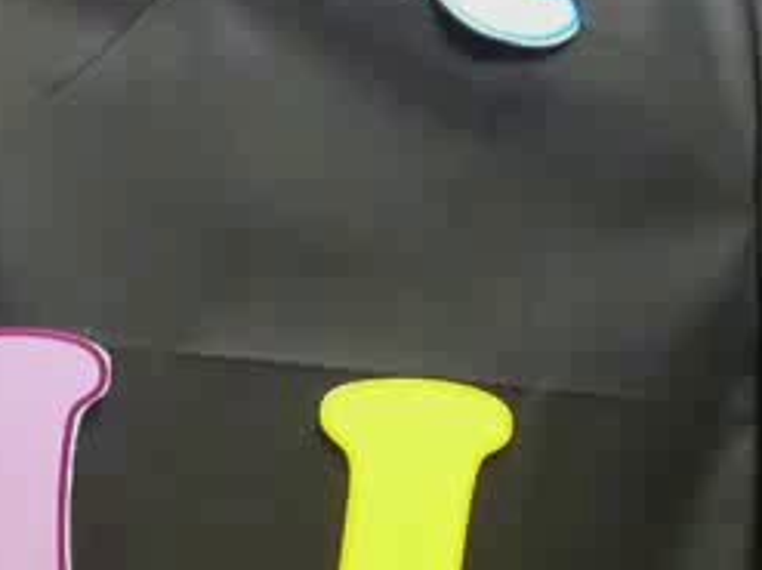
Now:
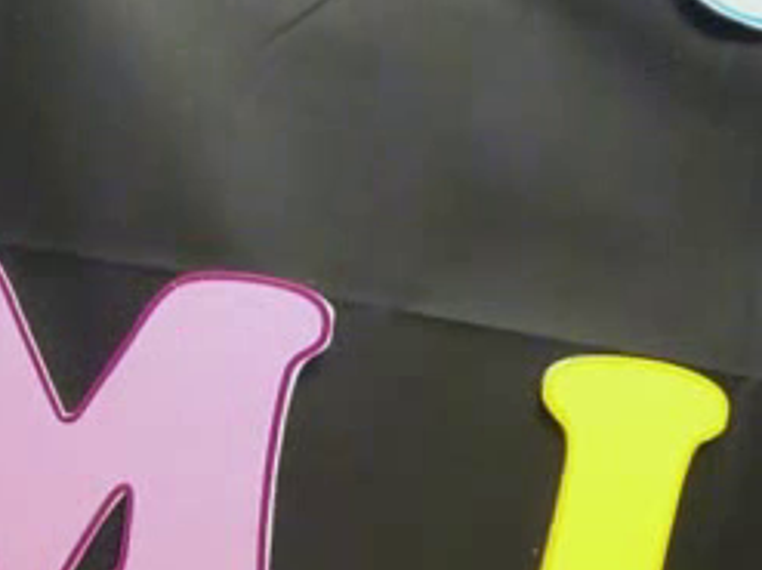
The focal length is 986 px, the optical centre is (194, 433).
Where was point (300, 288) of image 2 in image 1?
[78, 338]
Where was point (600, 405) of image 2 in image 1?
[380, 426]
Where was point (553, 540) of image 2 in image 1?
[347, 558]
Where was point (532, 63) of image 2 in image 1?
[297, 101]
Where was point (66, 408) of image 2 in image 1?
out of view
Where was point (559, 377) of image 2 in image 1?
[338, 403]
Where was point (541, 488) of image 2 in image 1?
[330, 510]
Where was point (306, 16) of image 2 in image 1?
[77, 74]
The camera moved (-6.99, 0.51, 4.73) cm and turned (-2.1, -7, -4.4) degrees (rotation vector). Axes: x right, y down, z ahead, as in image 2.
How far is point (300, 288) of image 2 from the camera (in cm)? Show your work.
In image 1: (78, 338)
Lens distortion: too large to triangulate
Depth by eye ≈ 71.7 cm
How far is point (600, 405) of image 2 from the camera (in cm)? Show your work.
In image 1: (380, 426)
Lens distortion: too large to triangulate
Depth by eye ≈ 72.3 cm
